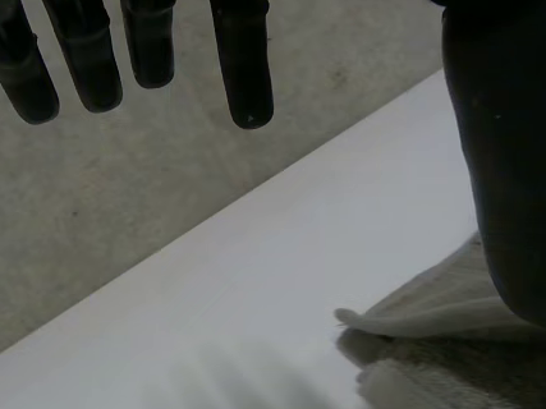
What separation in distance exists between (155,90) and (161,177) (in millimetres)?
112

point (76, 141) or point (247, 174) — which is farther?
point (247, 174)

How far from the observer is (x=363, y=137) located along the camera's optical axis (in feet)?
2.252

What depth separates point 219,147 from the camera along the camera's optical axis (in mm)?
695

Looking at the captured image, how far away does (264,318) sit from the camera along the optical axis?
0.378 m

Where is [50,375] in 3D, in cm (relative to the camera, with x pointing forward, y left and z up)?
(46.7, 21.7, -16.7)

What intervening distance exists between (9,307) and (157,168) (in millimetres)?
258

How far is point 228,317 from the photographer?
407mm

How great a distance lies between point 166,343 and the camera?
16.36 inches

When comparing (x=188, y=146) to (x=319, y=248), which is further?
(x=188, y=146)

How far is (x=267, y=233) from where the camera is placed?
0.536 m

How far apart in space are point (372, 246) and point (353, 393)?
0.157m

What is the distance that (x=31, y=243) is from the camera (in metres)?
0.607

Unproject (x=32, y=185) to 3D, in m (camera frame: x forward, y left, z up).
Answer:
(0.601, 0.295, 0.023)

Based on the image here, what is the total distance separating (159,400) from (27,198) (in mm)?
369

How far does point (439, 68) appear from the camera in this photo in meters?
0.830

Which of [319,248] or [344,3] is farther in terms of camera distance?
[344,3]
